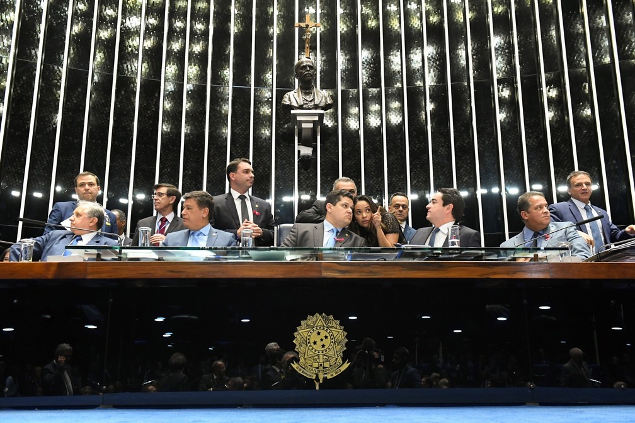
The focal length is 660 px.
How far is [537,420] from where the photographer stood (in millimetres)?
2215

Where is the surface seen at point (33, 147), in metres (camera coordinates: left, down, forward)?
(2.79, -0.63, 6.49)

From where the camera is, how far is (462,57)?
23.9ft

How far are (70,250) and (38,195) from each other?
3947mm

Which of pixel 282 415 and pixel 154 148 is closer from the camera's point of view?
pixel 282 415

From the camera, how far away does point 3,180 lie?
631cm

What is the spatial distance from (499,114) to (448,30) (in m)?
1.17

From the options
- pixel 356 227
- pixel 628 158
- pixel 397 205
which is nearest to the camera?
pixel 356 227

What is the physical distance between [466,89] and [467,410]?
5193 mm

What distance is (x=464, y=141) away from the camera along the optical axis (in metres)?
7.00

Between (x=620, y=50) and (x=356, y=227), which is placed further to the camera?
(x=620, y=50)

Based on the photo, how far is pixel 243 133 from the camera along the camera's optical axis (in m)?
7.16

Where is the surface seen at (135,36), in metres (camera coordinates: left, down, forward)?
(1.98, -1.90, 7.18)

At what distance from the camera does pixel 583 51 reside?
6.90 m

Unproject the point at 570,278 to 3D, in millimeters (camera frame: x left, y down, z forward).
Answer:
(-1045, 277, 2732)

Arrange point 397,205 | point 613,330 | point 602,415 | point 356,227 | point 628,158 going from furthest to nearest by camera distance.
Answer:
point 628,158
point 397,205
point 356,227
point 613,330
point 602,415

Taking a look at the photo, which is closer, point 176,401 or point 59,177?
point 176,401

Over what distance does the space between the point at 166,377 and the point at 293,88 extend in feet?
16.6

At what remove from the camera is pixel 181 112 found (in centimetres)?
712

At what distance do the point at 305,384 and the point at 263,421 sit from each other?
1.62 ft

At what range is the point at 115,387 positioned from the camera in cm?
269

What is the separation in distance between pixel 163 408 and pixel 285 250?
0.81m

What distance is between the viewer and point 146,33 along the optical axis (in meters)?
7.21
